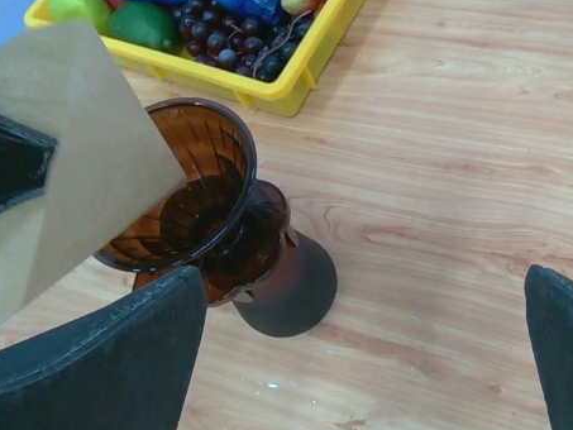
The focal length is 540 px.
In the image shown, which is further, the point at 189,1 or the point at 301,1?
the point at 189,1

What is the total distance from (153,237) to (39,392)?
263mm

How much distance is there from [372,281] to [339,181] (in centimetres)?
10.6

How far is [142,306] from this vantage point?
0.117 metres

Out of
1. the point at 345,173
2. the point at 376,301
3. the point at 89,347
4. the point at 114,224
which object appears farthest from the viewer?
the point at 345,173

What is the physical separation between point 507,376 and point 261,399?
0.196 m

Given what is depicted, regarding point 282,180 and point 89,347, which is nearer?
point 89,347

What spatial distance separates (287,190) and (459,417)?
0.840 feet

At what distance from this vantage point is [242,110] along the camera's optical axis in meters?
0.589

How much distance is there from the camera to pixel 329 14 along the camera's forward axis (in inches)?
20.63

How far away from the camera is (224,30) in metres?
0.588

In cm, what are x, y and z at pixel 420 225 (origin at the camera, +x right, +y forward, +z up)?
(11.8, 46.3, -0.9)

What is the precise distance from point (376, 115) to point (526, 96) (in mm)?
144

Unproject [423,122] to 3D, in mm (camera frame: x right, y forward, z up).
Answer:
(131, 508, 89)

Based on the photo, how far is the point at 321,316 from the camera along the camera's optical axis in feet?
1.489

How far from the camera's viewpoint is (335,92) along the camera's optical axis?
1.832 ft

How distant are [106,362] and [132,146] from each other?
0.156 m

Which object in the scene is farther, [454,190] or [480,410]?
[454,190]

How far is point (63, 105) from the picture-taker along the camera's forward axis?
0.229m

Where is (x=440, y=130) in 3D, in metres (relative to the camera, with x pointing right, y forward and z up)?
(0.146, 0.498, 0.080)

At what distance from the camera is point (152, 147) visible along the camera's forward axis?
247 mm

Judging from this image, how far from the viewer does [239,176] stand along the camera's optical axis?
13.06 inches

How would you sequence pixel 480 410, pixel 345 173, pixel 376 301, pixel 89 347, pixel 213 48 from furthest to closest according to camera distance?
1. pixel 213 48
2. pixel 345 173
3. pixel 376 301
4. pixel 480 410
5. pixel 89 347
